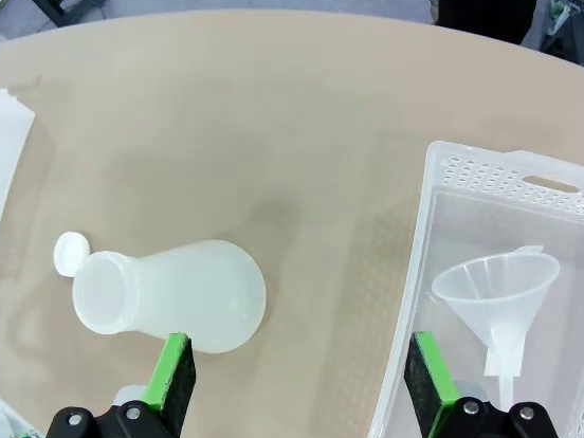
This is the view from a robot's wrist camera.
<question>From the spot at x=98, y=203, how far is the spot at x=357, y=226? In inches, please. A rough figure will do. Just the number.</question>
<answer>12</answer>
<question>From the camera, how far is the spot at x=192, y=249? In inches, please. A rough figure will do. Just the number.</question>
<answer>12</answer>
<question>Depth estimate for the spot at x=275, y=199, please. In inches, please. A rough figure will do. Just the number.</question>
<answer>14</answer>
